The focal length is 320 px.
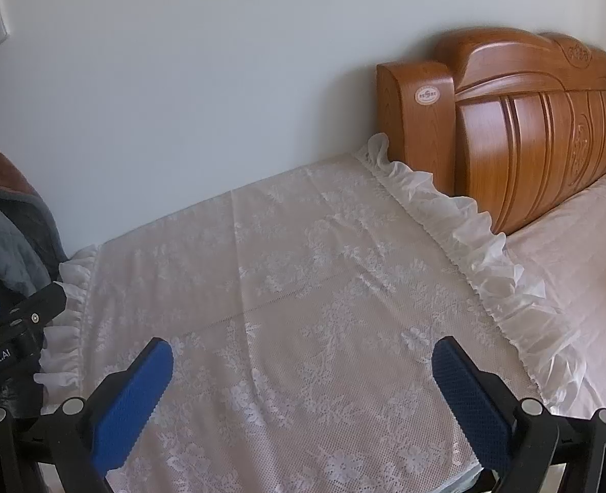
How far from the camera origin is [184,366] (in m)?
0.359

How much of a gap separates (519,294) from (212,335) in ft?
1.324

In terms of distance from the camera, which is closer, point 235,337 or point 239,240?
point 235,337

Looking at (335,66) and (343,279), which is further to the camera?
(335,66)

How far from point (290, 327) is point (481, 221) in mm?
312

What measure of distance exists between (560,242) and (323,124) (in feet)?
2.713

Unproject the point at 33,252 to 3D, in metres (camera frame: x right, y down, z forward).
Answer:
(-0.463, 0.007, 0.396)

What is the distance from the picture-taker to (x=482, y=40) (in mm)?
470

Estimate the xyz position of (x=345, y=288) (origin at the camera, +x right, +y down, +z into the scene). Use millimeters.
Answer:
(55, 55, 406)

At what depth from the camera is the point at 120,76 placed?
1.311ft

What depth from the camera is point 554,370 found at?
262 millimetres

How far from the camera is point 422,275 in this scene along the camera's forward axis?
15.75 inches

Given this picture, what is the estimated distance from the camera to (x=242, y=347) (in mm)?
370

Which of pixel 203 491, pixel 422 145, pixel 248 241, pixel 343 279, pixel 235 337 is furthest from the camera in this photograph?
pixel 422 145

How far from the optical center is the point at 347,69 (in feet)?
1.720

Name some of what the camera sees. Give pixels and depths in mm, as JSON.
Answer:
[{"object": "carved wooden headboard", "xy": [531, 135], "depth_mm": 602}]

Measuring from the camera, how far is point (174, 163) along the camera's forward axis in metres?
0.533

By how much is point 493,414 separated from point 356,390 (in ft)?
0.893
